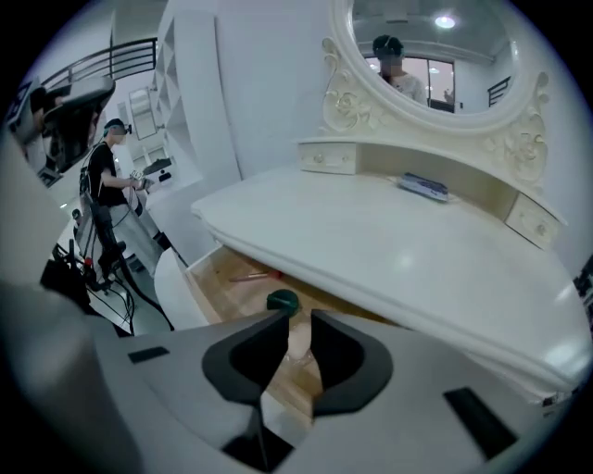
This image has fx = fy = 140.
d(the red pencil seen at (251, 277), the spot at pixel (338, 199)) - 9.0 in
green cap pixel - (283, 301)
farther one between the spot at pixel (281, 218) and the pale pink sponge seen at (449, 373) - can't see any pale pink sponge
